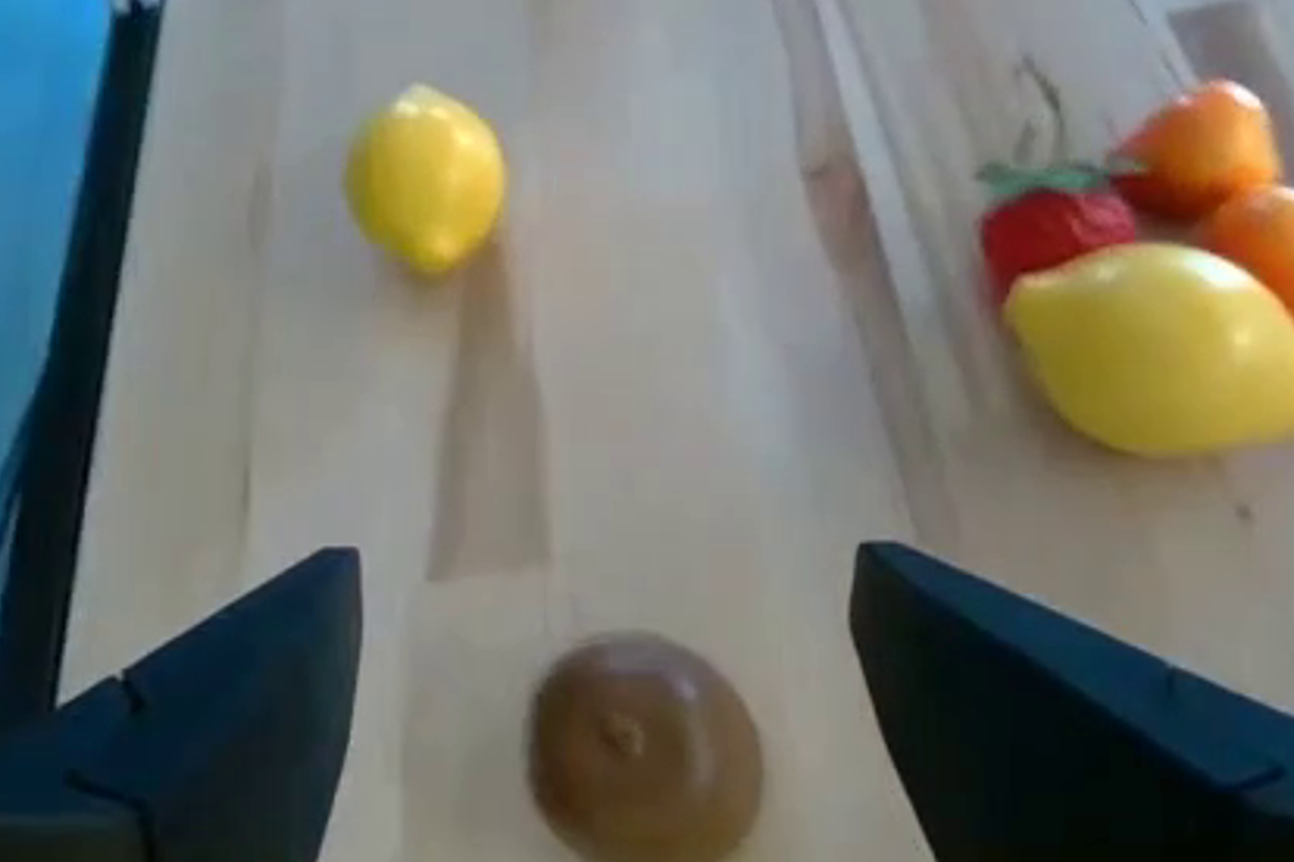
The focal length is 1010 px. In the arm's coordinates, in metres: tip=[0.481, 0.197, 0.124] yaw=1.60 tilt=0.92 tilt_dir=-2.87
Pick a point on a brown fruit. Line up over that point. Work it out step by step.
Brown fruit: pixel (645, 738)
Spot straight below the gripper: (743, 758)
Offset right in the image ≈ -0.017 m
Offset up in the image ≈ 0.001 m
Image right, in the arm's axes = (cos(yaw), sin(yaw)) = (cos(1.60), sin(1.60)) = (-0.029, 1.000)
Image up, in the arm's axes = (-sin(yaw), cos(yaw)) = (-1.000, -0.029)
Move = offset right * image right + offset up * image up = -0.017 * (-0.029, 1.000) + 0.001 * (-1.000, -0.029) = (-0.001, -0.017) m
New position = tip + move = (0.481, 0.197) + (-0.001, -0.017) = (0.480, 0.180) m
Length of the move = sqrt((-0.001)^2 + (-0.017)^2) = 0.017 m
Lined up before moving (within 0.02 m)? 0.017 < 0.02, so yes
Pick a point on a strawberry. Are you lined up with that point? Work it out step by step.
Strawberry: pixel (1061, 217)
Spot straight below the gripper: (743, 758)
Offset right in the image ≈ 0.081 m
Offset up in the image ≈ 0.110 m
Image right, in the arm's axes = (cos(yaw), sin(yaw)) = (cos(1.60), sin(1.60)) = (-0.029, 1.000)
Image up, in the arm's axes = (-sin(yaw), cos(yaw)) = (-1.000, -0.029)
Move = offset right * image right + offset up * image up = 0.081 * (-0.029, 1.000) + 0.110 * (-1.000, -0.029) = (-0.112, 0.078) m
New position = tip + move = (0.481, 0.197) + (-0.112, 0.078) = (0.369, 0.275) m
Length of the move = sqrt((-0.112)^2 + 0.078^2) = 0.136 m
Lined up (within 0.02 m)? 0.136 >= 0.02, so no
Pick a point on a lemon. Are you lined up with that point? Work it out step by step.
Lemon: pixel (423, 176)
Spot straight below the gripper: (743, 758)
Offset right in the image ≈ -0.066 m
Offset up in the image ≈ 0.145 m
Image right, in the arm's axes = (cos(yaw), sin(yaw)) = (cos(1.60), sin(1.60)) = (-0.029, 1.000)
Image up, in the arm's axes = (-sin(yaw), cos(yaw)) = (-1.000, -0.029)
Move = offset right * image right + offset up * image up = -0.066 * (-0.029, 1.000) + 0.145 * (-1.000, -0.029) = (-0.143, -0.070) m
New position = tip + move = (0.481, 0.197) + (-0.143, -0.070) = (0.338, 0.127) m
Length of the move = sqrt((-0.143)^2 + (-0.070)^2) = 0.159 m
Lined up (within 0.02 m)? 0.159 >= 0.02, so no
